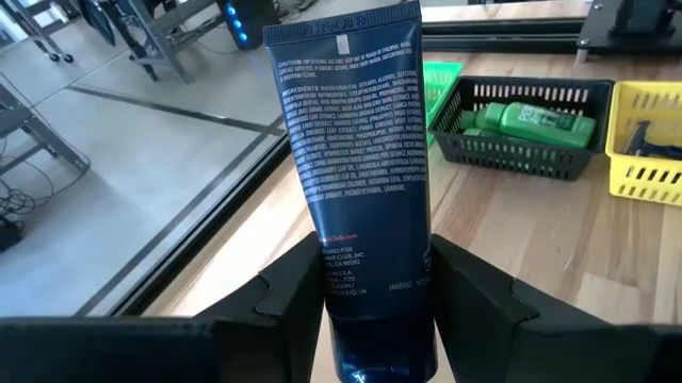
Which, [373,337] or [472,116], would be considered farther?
[472,116]

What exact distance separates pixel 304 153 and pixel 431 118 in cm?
31.7

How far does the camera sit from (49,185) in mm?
2457

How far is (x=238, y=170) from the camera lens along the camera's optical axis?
1.979m

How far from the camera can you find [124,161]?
8.003 feet

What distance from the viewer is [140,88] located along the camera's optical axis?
131.49 inches

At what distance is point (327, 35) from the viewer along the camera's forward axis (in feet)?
0.277

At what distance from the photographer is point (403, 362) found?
0.092 m

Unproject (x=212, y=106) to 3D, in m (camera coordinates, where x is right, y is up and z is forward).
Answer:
(-1.013, 0.680, 2.671)

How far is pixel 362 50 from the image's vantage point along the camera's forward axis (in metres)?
0.084

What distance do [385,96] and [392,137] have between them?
0.010 metres

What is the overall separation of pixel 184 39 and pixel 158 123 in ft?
3.707

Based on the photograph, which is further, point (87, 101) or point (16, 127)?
point (87, 101)

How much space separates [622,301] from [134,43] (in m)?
4.009

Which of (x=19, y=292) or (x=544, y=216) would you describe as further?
(x=19, y=292)

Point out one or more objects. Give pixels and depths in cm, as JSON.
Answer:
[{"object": "dark blue tube", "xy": [357, 160], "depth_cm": 8.6}]

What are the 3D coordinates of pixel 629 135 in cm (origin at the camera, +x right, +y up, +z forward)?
(28.4, 5.9, 34.0)

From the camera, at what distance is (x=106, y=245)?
1831 mm
